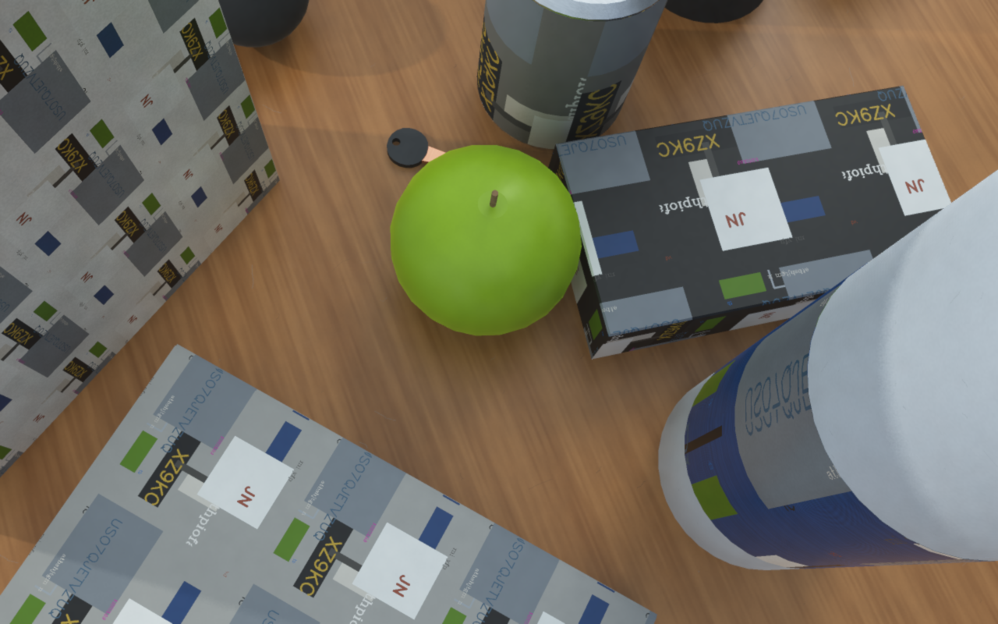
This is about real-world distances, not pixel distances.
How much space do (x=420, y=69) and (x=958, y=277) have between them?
31.2cm

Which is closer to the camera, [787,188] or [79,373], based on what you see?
[79,373]

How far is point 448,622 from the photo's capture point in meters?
0.329

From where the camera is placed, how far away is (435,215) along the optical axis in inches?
13.15

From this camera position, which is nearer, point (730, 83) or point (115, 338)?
point (115, 338)

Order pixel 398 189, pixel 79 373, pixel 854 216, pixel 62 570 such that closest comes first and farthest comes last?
pixel 62 570 < pixel 79 373 < pixel 854 216 < pixel 398 189

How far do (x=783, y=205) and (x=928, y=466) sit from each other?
0.687ft

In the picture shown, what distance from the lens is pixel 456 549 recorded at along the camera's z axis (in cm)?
33.7

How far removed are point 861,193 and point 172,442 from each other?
0.312 metres

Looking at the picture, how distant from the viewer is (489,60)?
0.387 metres

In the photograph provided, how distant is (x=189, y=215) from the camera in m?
0.354

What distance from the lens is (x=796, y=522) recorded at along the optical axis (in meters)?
0.271

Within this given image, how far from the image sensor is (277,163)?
1.344ft

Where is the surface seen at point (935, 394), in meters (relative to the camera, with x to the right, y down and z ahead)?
(0.091, 0.017, 0.180)

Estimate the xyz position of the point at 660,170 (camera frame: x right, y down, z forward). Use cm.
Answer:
(7.1, -6.2, 38.2)

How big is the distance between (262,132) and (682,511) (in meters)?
0.237

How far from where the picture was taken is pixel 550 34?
1.103ft
